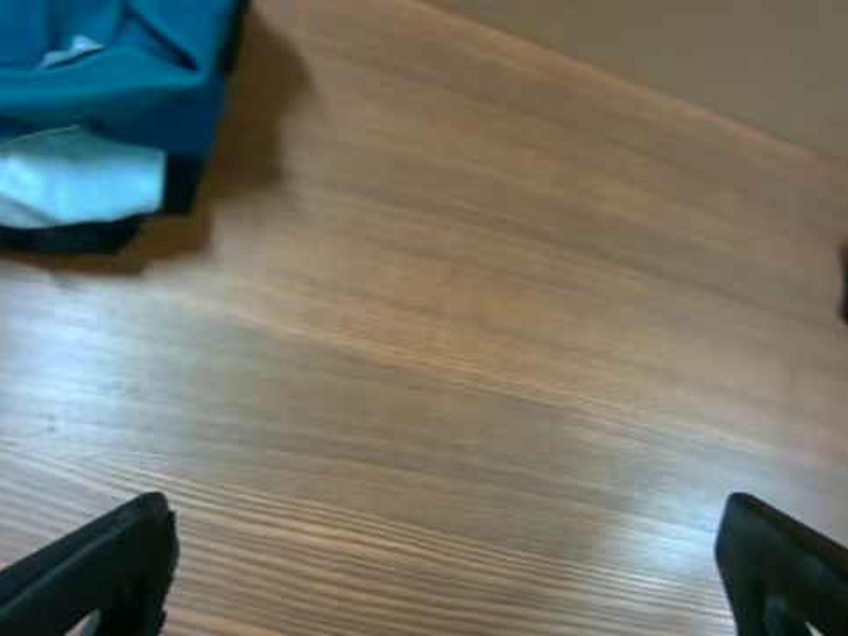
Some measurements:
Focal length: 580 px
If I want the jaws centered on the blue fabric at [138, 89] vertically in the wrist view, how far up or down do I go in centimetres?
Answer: up: 4.5 centimeters
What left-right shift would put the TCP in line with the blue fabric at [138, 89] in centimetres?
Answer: left: 19.3 centimeters
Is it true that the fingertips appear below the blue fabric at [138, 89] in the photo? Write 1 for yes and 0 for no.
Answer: 1
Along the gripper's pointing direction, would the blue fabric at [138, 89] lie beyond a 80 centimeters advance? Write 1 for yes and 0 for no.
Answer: 0
